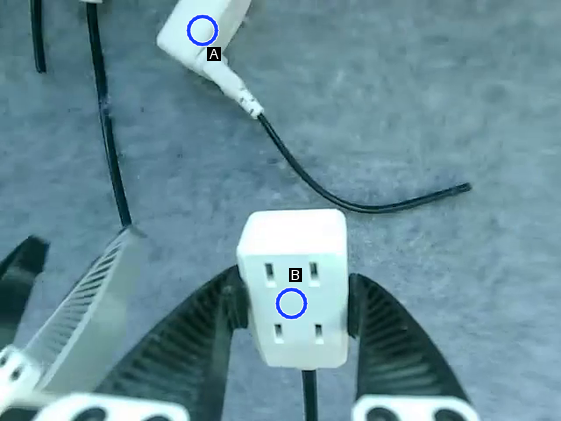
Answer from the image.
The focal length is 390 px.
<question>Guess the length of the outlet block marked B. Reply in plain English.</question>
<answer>Around 0.053 m long.</answer>
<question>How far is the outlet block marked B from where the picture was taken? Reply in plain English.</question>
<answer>About 0.120 m from the camera.</answer>
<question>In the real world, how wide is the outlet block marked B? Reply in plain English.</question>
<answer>0.030 m, roughly.</answer>
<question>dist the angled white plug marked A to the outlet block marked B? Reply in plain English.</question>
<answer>Roughly 0.146 m.</answer>
